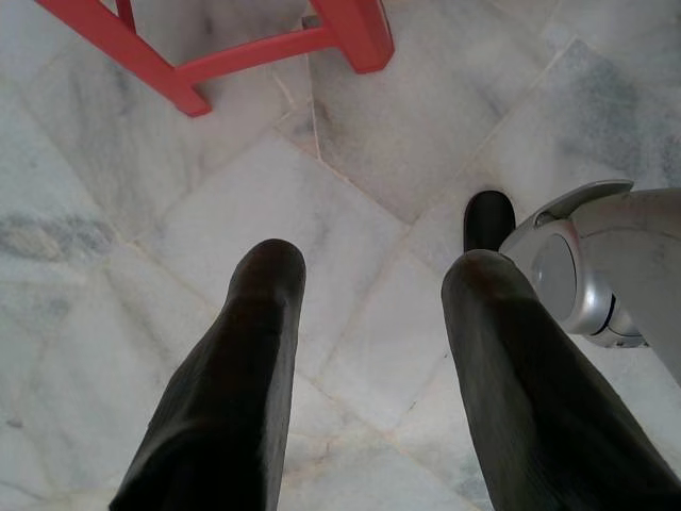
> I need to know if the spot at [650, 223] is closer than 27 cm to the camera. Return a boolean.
True
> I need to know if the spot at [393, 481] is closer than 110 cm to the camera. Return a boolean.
True
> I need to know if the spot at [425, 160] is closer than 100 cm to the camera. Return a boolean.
True
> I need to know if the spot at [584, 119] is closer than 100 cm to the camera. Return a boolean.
True
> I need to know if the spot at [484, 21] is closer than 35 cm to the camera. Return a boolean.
False
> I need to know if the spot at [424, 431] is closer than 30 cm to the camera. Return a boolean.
False
